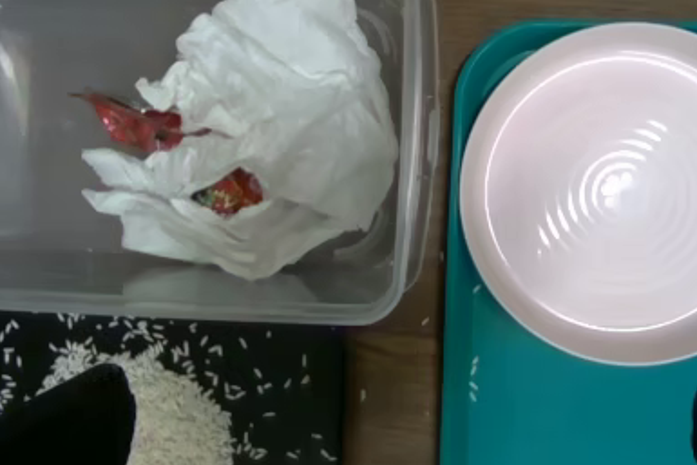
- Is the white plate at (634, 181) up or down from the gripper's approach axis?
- The gripper should go down.
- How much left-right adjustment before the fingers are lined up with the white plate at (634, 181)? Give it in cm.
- Should be 12 centimetres to the right.
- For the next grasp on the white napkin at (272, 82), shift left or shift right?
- From what I can see, left.
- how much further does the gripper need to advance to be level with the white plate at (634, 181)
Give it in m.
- Approx. 0.23 metres.
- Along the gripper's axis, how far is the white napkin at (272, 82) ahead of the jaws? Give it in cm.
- About 25 centimetres, forward only.
